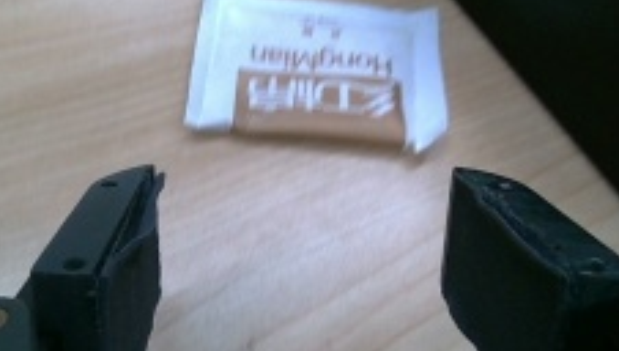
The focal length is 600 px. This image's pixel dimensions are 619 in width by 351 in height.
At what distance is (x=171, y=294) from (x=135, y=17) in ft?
0.26

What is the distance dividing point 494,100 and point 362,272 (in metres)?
0.07

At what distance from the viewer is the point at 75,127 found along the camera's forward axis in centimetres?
14.4

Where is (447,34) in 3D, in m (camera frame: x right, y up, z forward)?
(0.040, 0.041, 0.179)

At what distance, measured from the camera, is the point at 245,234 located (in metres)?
0.14

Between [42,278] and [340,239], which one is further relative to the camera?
[340,239]

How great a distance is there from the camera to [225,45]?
162 mm

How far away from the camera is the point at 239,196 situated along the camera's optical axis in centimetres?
14.4

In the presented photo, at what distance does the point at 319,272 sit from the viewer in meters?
0.14

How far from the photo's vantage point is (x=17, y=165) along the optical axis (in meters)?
0.14

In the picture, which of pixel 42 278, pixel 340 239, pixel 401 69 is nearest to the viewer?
pixel 42 278

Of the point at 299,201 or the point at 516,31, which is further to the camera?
the point at 516,31

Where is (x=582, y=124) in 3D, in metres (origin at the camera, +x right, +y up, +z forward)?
(0.071, 0.013, 0.163)

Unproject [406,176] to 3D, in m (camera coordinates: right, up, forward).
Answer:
(0.024, 0.000, 0.154)

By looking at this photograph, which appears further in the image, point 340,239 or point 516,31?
point 516,31

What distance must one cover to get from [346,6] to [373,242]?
7.3 centimetres

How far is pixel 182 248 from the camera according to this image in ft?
0.44

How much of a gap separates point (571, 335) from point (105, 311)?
5.5 centimetres

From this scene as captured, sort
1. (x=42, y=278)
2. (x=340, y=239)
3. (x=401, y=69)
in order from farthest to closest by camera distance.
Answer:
(x=401, y=69), (x=340, y=239), (x=42, y=278)

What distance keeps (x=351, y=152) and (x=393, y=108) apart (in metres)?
0.02

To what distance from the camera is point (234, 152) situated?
14.9cm

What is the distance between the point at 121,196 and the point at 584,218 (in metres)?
0.12

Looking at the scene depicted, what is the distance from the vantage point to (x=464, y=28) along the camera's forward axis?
18.1cm
